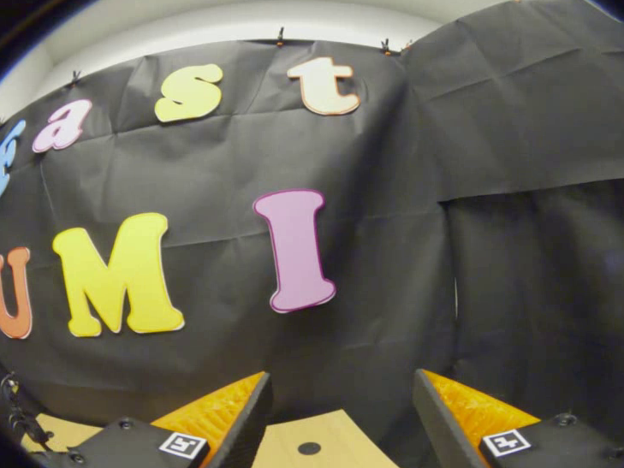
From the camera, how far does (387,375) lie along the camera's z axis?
2.380 ft

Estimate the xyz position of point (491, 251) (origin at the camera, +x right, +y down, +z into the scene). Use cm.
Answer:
(52.4, 4.7, 68.0)

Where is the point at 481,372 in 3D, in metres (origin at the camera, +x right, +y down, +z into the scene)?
(0.566, 0.521, 0.683)

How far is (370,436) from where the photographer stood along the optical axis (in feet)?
2.267

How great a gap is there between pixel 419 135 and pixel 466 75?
1.003 feet

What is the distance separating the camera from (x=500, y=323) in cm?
64.5

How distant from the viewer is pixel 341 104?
30.89 inches

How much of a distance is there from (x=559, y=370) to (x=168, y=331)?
106.0 cm

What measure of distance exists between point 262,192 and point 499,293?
0.742m

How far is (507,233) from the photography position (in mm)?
630

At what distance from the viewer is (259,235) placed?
2.122ft

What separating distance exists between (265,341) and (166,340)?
0.836 feet

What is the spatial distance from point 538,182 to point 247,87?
0.889 m

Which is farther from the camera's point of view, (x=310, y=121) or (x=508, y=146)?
(x=310, y=121)

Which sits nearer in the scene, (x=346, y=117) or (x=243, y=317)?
(x=243, y=317)

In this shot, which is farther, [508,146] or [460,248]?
[460,248]

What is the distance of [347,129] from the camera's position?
767mm

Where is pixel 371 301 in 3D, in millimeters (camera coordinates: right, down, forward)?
(170, 218, 748)

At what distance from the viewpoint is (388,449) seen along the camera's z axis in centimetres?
69.2

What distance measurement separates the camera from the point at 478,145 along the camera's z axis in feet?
2.158

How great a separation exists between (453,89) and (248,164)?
0.695m
